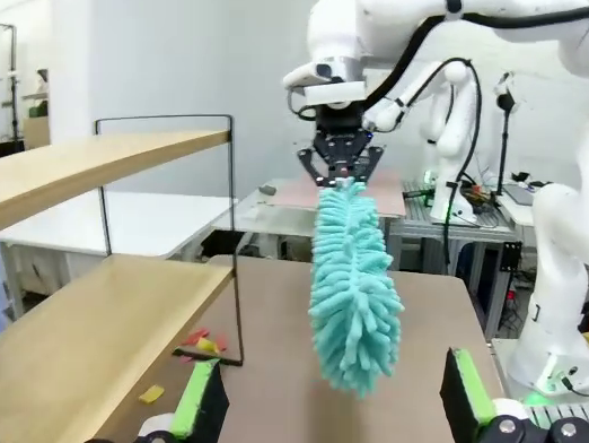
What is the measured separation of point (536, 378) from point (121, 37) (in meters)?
2.152

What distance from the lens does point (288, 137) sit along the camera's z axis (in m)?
3.294

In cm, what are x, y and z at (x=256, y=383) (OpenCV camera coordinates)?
(-5.5, 22.6, 53.8)

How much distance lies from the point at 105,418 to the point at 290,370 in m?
0.344

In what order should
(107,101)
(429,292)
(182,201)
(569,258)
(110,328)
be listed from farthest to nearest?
(107,101) → (182,201) → (429,292) → (569,258) → (110,328)

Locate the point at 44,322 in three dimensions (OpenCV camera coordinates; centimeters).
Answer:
(-27.8, 10.5, 38.3)

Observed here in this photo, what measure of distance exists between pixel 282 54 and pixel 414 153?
4.264 feet

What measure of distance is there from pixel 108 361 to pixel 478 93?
1.640 meters

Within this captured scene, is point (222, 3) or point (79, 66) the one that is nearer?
point (79, 66)

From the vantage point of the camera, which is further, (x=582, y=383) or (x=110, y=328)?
(x=582, y=383)

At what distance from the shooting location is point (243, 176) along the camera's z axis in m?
3.439

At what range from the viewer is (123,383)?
0.302 m

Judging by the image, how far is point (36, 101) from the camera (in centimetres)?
189.0

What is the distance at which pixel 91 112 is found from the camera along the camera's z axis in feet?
5.549

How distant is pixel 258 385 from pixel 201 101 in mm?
2562

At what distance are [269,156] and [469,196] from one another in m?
1.827

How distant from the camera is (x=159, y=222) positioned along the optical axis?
1.251m

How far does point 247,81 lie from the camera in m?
3.199

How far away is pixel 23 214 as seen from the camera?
0.656 ft

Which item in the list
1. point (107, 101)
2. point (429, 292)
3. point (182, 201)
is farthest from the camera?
point (107, 101)

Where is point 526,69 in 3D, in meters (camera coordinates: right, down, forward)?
(1.828, -1.255, 2.747)

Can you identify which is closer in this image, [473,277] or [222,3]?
[473,277]

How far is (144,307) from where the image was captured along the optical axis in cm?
42.6
